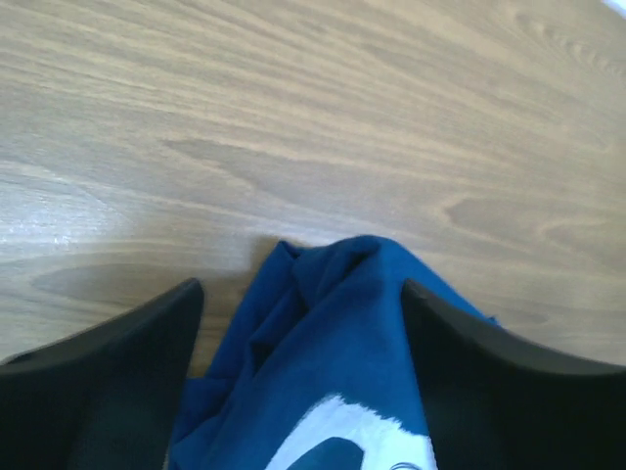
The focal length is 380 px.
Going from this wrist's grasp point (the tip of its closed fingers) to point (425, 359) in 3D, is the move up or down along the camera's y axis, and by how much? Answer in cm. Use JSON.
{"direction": "down", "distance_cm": 1.9}

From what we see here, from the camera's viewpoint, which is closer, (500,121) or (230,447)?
(230,447)

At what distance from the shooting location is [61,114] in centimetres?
17.7

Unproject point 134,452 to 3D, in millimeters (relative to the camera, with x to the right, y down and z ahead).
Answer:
(-46, 54, 96)

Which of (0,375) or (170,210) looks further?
(170,210)

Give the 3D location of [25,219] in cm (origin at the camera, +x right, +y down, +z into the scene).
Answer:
(-13.1, -0.9, 17.1)

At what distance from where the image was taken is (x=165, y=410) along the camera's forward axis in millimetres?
115

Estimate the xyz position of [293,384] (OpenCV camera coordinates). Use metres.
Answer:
(-0.010, 0.067, 0.177)

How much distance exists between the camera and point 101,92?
0.184m

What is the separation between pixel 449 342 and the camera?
3.84 inches

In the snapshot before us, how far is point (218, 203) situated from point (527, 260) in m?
0.250

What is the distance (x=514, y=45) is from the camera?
0.308 m

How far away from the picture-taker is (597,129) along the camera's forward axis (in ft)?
1.158

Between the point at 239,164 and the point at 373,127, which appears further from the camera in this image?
the point at 373,127

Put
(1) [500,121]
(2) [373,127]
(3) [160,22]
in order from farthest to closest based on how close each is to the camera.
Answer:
1. (1) [500,121]
2. (2) [373,127]
3. (3) [160,22]

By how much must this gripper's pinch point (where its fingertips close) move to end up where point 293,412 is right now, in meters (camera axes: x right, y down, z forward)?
(-0.004, 0.061, 0.027)

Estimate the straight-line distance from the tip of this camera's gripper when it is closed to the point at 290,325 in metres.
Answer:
0.068

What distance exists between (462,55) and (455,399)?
0.883 ft

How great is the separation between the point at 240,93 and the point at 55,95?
0.088m

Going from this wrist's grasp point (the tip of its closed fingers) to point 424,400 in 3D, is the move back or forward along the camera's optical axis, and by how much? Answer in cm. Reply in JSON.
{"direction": "back", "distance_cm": 2.9}

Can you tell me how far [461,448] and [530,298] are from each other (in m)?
0.261

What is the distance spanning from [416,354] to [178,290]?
85 mm

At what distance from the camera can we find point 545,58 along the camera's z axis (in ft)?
1.061

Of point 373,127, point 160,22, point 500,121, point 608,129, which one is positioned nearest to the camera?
point 160,22

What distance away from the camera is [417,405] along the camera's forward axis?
8.03 inches

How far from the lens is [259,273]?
0.214m

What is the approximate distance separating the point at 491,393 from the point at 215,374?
0.161 meters
